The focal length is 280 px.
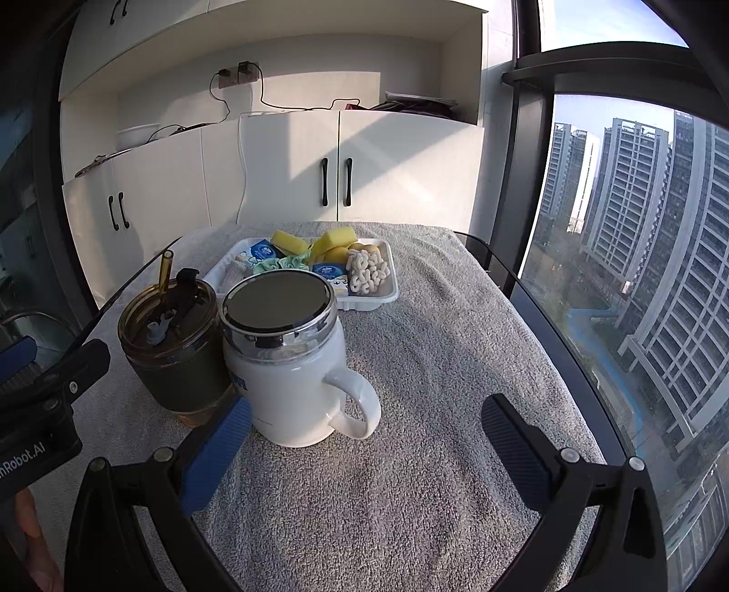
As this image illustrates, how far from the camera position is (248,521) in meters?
0.150

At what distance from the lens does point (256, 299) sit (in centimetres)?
16.7

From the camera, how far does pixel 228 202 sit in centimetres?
67.8

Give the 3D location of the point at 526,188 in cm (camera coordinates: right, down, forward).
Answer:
(43.6, -34.7, 61.1)

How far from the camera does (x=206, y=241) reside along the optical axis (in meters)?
0.555

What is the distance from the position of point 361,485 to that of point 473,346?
0.208m

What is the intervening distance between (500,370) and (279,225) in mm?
578

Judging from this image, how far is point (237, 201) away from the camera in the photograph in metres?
0.679

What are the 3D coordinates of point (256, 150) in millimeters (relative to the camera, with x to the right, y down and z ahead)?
(-287, -436, 599)

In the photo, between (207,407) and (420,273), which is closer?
(207,407)

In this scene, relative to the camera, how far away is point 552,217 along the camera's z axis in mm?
646

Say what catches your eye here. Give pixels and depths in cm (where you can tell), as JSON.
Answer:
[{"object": "amber tumbler", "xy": [176, 351], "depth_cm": 15.0}, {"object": "white tray", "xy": [390, 292], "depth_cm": 35.6}, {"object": "cream knotted rope", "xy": [369, 271]}, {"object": "window", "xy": [638, 228]}, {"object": "white mug", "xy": [292, 360], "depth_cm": 15.6}, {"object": "grey towel", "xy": [433, 346], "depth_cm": 31.4}]

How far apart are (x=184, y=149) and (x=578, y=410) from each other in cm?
100.4

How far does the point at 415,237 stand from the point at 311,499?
545 millimetres

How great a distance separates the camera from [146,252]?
73.2 centimetres

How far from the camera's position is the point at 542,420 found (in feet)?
0.749

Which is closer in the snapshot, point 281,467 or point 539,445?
point 539,445

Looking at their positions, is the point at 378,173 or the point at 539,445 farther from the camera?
the point at 378,173
